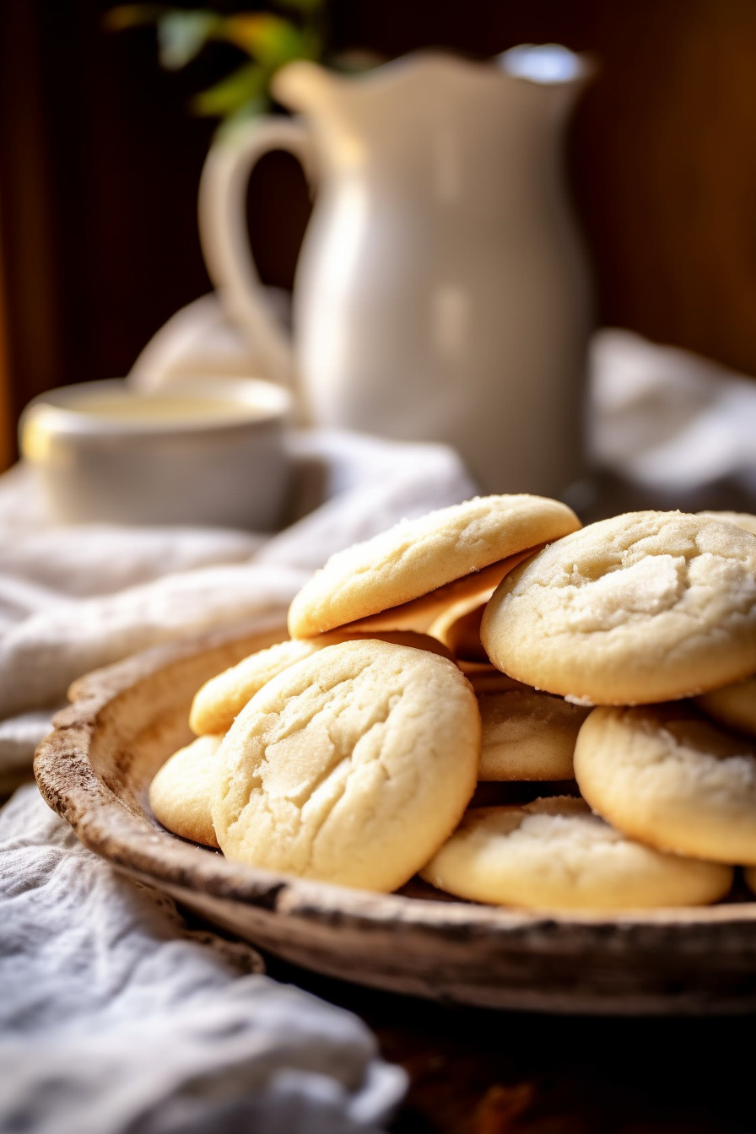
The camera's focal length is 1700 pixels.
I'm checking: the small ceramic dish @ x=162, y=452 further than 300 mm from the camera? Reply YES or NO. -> YES
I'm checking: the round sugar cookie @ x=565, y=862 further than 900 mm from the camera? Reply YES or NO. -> NO
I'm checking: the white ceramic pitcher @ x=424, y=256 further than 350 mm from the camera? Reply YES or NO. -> YES
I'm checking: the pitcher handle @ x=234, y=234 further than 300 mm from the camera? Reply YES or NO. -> YES
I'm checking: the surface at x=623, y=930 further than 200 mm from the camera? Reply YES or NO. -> YES
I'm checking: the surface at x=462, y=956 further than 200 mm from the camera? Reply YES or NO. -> YES
